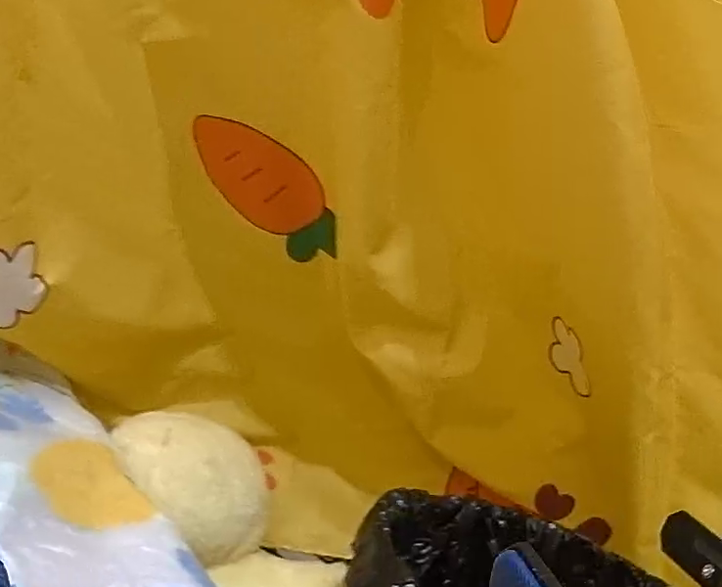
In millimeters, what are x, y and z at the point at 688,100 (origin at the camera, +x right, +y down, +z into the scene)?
(210, -128, 323)

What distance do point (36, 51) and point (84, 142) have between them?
87 mm

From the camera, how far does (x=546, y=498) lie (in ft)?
1.56

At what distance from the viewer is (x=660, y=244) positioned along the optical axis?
1.176ft

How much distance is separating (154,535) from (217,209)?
0.982 feet

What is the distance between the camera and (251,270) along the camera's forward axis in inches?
21.41

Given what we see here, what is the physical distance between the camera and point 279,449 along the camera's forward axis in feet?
1.97

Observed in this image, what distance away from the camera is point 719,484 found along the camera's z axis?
0.36m

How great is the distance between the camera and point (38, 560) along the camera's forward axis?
249mm

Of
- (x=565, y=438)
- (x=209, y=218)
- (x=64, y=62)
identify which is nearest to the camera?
(x=64, y=62)

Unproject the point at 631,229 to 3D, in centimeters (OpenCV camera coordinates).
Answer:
(17.5, -4.6, 35.5)

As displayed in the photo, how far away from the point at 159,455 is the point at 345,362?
0.22 meters

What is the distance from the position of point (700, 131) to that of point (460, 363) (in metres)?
0.28

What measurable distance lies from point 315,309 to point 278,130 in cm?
17.1

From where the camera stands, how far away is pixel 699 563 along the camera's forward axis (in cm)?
18.4

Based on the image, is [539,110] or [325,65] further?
[325,65]

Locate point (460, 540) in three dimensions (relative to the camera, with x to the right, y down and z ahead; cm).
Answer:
(6.9, 15.7, 36.1)

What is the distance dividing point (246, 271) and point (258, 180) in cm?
9.0

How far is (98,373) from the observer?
18.38 inches

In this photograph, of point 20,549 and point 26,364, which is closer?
point 20,549

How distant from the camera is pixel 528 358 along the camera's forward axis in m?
0.48

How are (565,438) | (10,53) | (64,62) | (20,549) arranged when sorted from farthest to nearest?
(565,438) > (64,62) > (10,53) > (20,549)

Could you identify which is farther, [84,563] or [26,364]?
[26,364]
